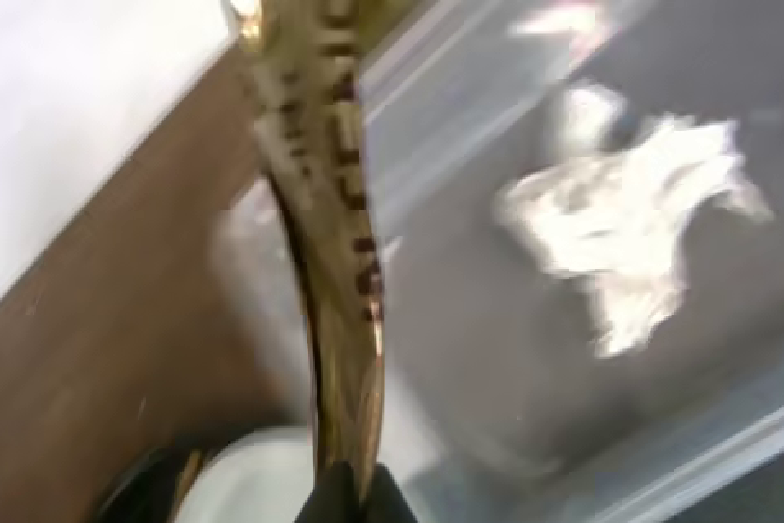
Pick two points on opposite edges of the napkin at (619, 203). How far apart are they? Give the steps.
True size: about 9.6 cm
Opposite edges: (550, 273), (699, 124)
Size in the image = sqrt((699 - 550)^2 + (273 - 124)^2) = 211 px
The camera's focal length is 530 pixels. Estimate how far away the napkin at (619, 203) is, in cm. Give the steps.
Depth = focal length * true size / size in the image = 530 * 9.6 / 211 = 24.1 cm
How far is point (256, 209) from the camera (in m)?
0.356
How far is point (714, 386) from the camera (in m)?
0.234
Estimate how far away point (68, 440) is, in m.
0.402
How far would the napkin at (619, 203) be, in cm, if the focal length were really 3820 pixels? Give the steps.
Depth = focal length * true size / size in the image = 3820 * 9.6 / 211 = 173.8 cm
